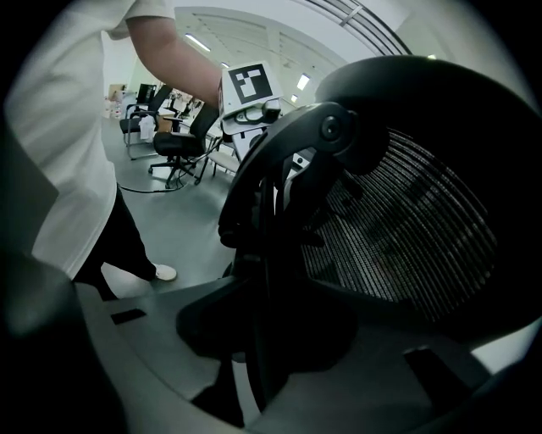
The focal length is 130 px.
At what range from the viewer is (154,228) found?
0.893 m

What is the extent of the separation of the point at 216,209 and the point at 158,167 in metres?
1.044

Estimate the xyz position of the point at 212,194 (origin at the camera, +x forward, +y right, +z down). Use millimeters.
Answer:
(1559, -770, -238)

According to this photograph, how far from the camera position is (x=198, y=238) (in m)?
1.084

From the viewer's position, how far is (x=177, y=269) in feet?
2.653

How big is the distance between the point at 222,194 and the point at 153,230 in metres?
0.956

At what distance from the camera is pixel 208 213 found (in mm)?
1345

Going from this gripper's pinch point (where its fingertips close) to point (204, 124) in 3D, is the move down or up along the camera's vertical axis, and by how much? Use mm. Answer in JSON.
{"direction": "up", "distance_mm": 1021}

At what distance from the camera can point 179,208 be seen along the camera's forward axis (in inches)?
46.25

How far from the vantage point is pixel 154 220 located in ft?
3.055

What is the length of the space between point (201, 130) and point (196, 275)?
1436 mm

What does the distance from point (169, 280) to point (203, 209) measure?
0.809 m

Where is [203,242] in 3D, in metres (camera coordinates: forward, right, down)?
(1.081, -0.626, 0.276)

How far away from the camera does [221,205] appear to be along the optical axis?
5.004ft

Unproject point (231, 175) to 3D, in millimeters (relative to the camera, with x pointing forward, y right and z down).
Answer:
(2097, -687, -636)

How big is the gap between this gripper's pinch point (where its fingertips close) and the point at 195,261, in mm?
1091

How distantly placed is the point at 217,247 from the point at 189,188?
0.863m

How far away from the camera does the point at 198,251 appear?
3.292 ft

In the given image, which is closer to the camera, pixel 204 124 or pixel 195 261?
pixel 195 261

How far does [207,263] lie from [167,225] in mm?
522

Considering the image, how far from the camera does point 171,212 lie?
108.7 centimetres
